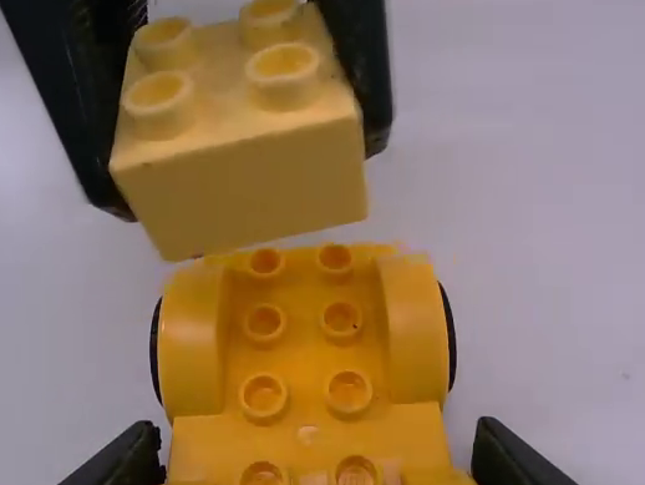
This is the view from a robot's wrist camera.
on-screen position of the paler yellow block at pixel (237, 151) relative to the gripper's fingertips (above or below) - Above.
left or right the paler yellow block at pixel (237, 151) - Left.
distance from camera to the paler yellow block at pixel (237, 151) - 6 cm.
